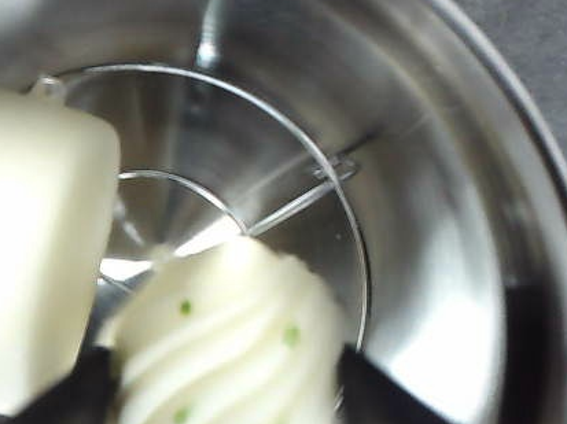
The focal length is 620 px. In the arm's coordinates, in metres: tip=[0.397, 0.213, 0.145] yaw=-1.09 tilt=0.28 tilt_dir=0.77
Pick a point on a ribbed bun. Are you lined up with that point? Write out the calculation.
Ribbed bun: pixel (227, 404)
Going straight down, the gripper lands at: (228, 366)
Gap right in the image ~ 0.001 m
Gap up in the image ~ -0.003 m
Image right, in the arm's axes = (cos(yaw), sin(yaw)) = (cos(-1.09), sin(-1.09)) = (0.462, -0.887)
Image up, in the arm's axes = (-sin(yaw), cos(yaw)) = (0.887, 0.462)
Move = gap right * image right + gap up * image up = 0.001 * (0.462, -0.887) + (-0.003) * (0.887, 0.462) = (-0.002, -0.002) m
Goal = tip + move = (0.397, 0.213) + (-0.002, -0.002) = (0.395, 0.211) m
Distance to move = sqrt((-0.002)**2 + (-0.002)**2) = 0.003 m
Lined up (within 0.02 m)? 0.003 < 0.02, so yes
